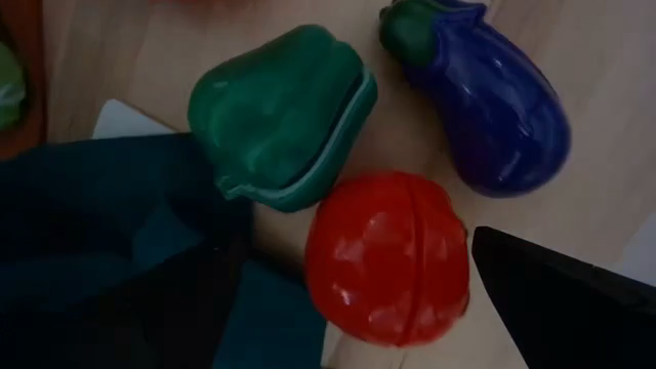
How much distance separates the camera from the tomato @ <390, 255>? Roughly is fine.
approximately 9 centimeters
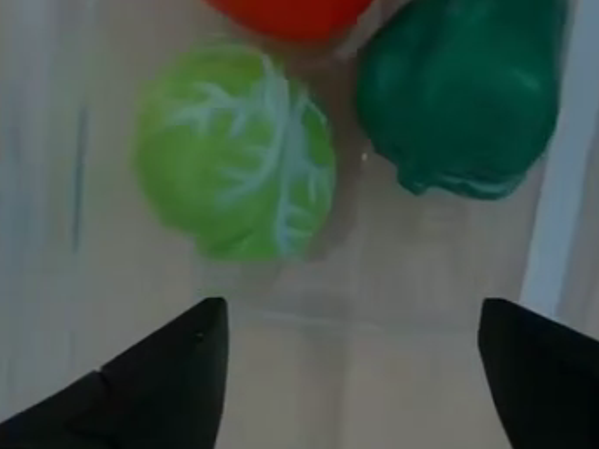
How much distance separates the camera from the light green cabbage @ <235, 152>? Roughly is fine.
approximately 11 centimeters
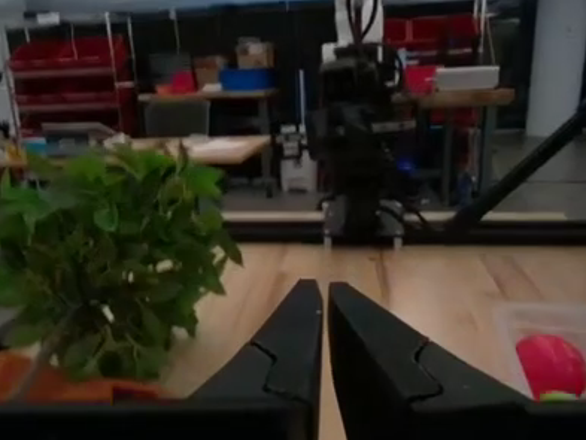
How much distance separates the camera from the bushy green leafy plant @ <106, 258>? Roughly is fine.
approximately 37 centimeters
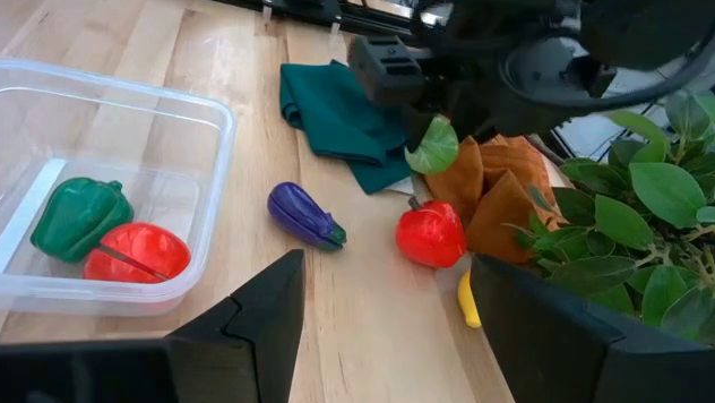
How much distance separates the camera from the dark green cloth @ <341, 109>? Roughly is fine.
approximately 42 centimeters
